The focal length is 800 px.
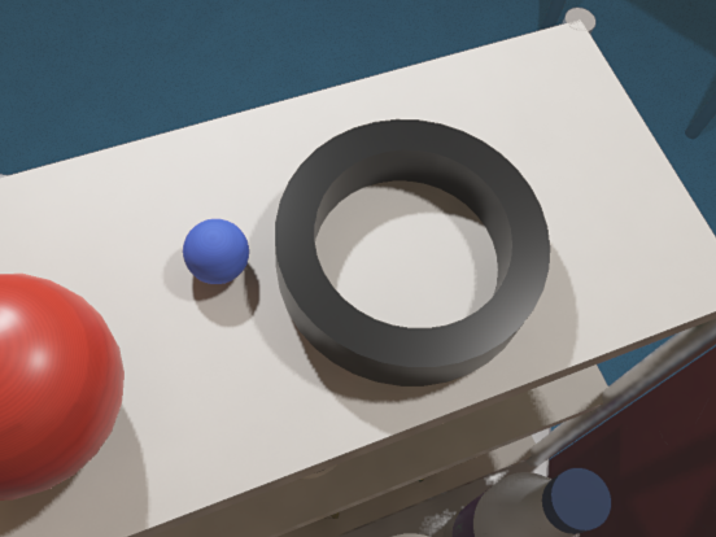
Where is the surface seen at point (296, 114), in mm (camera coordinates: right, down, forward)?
(-27, -68, 352)

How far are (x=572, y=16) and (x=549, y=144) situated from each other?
0.077 meters

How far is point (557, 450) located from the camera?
0.574m

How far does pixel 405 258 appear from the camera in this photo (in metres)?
0.326

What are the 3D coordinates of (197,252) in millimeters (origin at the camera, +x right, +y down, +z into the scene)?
(-59, -6, 296)

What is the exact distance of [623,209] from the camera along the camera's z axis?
344 millimetres

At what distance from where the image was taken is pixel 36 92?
1.605 meters

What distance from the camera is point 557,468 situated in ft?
4.230

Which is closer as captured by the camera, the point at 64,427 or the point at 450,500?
the point at 64,427

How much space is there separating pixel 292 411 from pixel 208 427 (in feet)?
0.102

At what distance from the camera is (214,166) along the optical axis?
33.8cm

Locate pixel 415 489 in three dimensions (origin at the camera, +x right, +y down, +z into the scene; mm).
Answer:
(43, 167, 598)

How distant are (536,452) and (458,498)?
7.1 centimetres

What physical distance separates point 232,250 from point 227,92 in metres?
1.405

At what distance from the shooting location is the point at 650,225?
13.44 inches

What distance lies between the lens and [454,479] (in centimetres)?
60.3

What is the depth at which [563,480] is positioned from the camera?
39.5cm

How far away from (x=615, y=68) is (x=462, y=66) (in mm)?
1506

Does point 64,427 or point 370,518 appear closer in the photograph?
point 64,427

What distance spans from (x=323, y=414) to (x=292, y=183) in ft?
0.292
